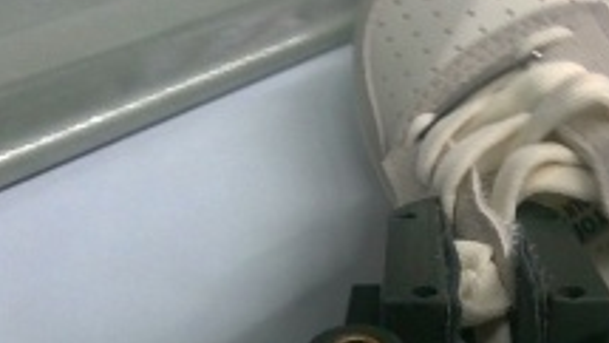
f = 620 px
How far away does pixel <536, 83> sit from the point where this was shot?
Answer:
Roughly 106 mm.
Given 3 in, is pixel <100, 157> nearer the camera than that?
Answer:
No
